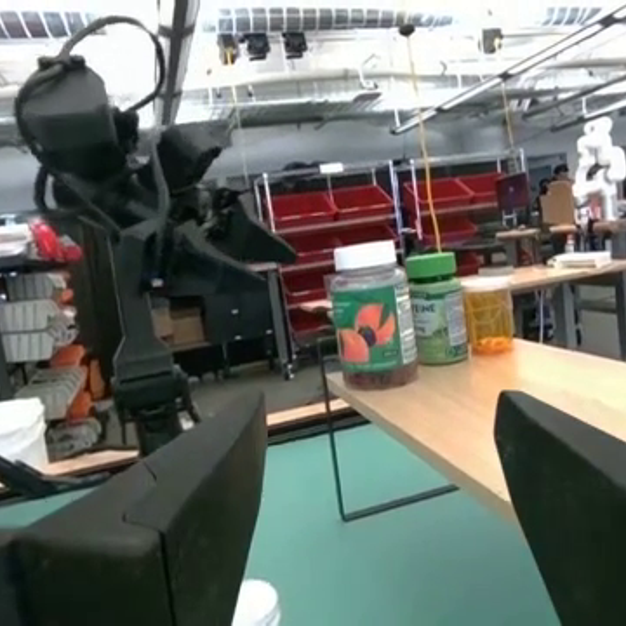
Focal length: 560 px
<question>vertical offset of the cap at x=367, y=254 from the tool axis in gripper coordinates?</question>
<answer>6.0 cm down.</answer>
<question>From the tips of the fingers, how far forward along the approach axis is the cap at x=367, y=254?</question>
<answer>35.5 cm.</answer>
